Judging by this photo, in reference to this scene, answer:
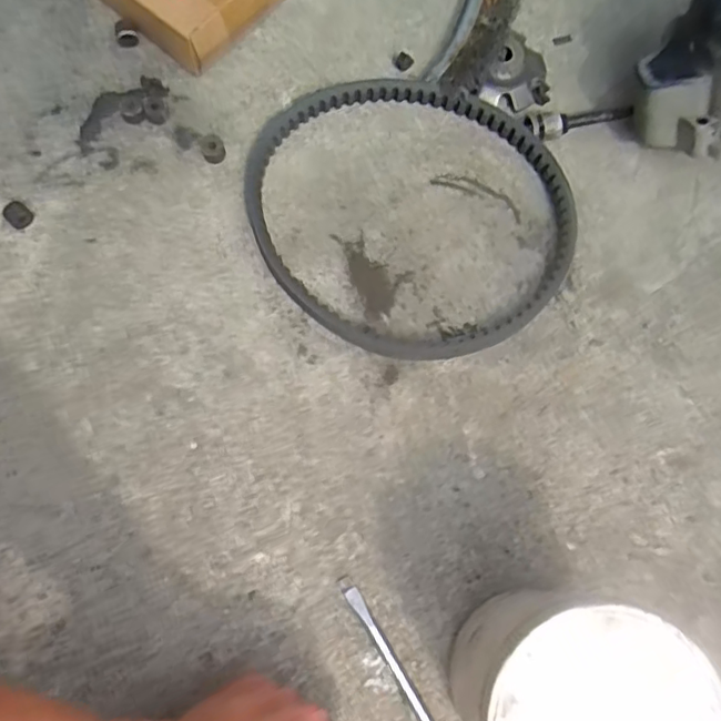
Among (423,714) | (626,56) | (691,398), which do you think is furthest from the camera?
(626,56)

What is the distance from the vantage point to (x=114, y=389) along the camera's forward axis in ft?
1.574

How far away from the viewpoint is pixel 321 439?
1.578 feet

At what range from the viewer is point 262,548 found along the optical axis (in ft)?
1.512

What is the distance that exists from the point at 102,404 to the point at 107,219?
0.472ft

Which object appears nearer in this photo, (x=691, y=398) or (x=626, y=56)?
(x=691, y=398)

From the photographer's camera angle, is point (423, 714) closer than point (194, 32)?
Yes

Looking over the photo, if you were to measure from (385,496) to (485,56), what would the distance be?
0.353 meters

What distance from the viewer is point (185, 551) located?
457 millimetres

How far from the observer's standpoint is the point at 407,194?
52.9 centimetres

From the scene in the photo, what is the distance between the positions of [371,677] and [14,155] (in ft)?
1.526

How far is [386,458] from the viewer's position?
48.1cm

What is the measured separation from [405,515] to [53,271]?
316 mm

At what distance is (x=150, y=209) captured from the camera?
0.513m

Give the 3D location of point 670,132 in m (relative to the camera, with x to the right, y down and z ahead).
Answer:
(0.234, -0.172, 0.501)

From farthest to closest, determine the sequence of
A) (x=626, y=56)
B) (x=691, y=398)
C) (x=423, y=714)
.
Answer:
(x=626, y=56) → (x=691, y=398) → (x=423, y=714)

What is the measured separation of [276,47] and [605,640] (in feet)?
1.625

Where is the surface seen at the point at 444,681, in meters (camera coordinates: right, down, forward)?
(0.056, 0.216, 0.447)

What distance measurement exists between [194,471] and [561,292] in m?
0.308

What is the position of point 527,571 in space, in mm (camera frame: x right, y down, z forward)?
(117, 148, 464)

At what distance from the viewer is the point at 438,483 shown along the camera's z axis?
0.476 meters

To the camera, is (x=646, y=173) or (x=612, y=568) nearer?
(x=612, y=568)

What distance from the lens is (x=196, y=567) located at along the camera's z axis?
1.495 ft
